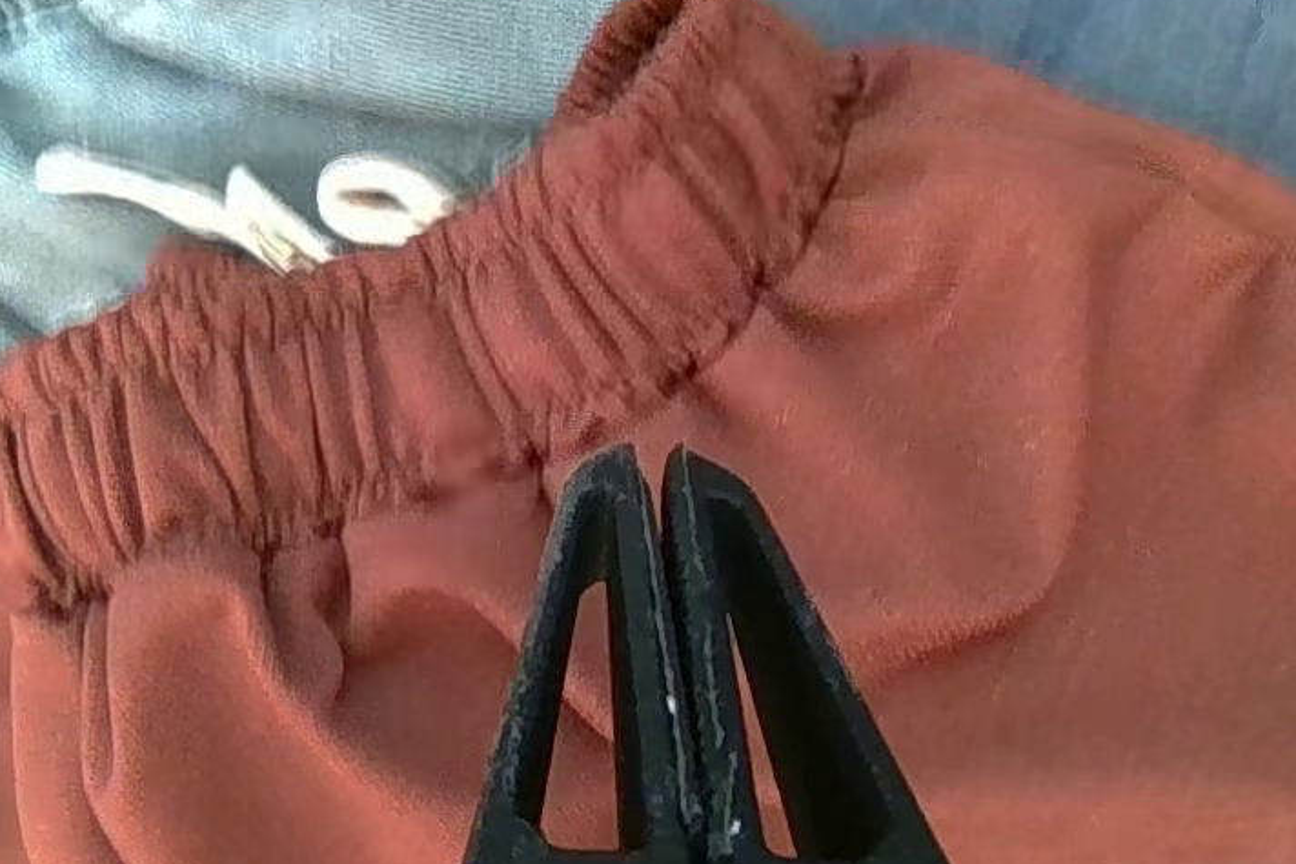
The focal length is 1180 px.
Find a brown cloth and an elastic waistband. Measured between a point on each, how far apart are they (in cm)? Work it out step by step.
Brown cloth: pixel (1253, 542), depth ≈ 16.3 cm
Elastic waistband: pixel (266, 402), depth ≈ 16.4 cm
Offset in the image plane ≈ 14.0 cm
Depth offset = 16.4 − 16.3 = 0.1 cm
Total distance = √(offset in the image plane² + depth offset²) = √(14.0² + 0.1²) = 14.0 cm
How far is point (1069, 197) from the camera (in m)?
0.16
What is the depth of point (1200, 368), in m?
0.16
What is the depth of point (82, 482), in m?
0.17
